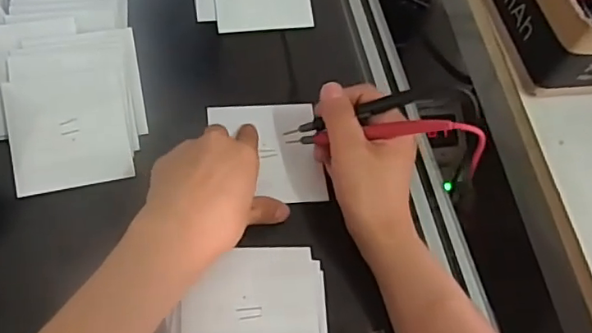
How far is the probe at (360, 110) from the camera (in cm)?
40.0
